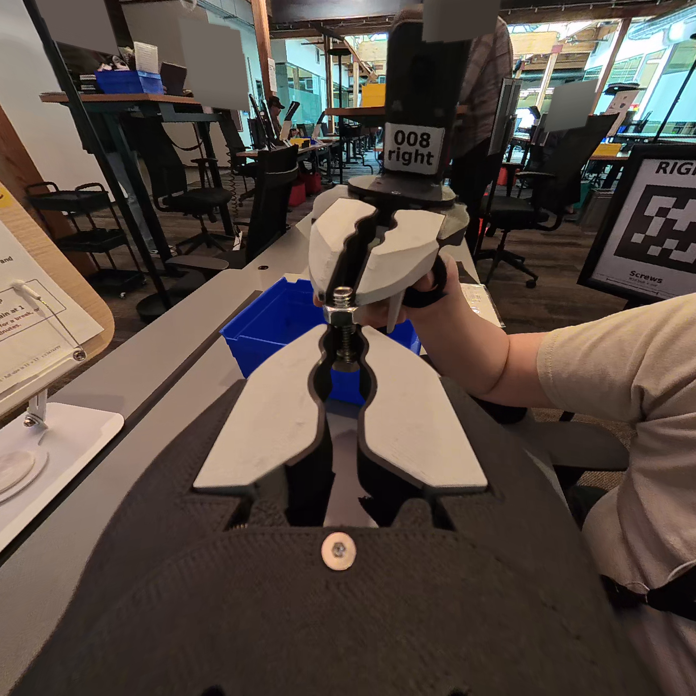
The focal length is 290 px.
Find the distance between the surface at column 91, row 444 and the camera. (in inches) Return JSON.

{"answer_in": 15.6}

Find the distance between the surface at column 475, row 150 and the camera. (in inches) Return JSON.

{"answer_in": 74.1}

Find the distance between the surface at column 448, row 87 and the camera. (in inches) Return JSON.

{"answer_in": 6.6}

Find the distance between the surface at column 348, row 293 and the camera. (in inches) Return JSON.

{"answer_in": 4.6}

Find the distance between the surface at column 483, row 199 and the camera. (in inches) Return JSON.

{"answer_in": 82.1}

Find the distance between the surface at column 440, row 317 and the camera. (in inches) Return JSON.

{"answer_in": 12.7}

